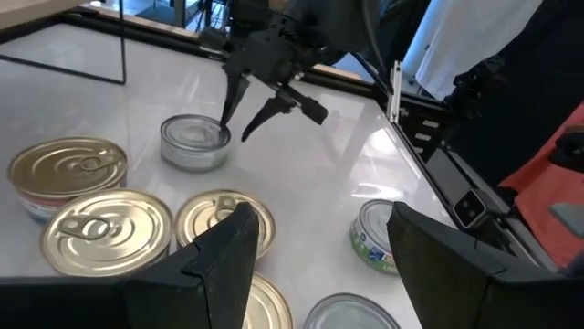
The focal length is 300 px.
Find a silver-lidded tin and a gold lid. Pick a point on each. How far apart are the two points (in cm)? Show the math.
Silver-lidded tin: at (195, 140), depth: about 36.0 cm
Gold lid: at (106, 234), depth: about 21.8 cm
Offset in the image plane: about 8.5 cm
Depth offset = 36.0 - 21.8 = 14.2 cm
Total distance = sqrt(offset in the image plane^2 + depth offset^2) = sqrt(8.5^2 + 14.2^2) = 16.5 cm
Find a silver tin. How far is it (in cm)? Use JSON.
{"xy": [345, 311], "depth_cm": 23.4}
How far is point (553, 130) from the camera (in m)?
1.900
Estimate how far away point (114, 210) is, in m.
0.236
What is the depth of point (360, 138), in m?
0.565
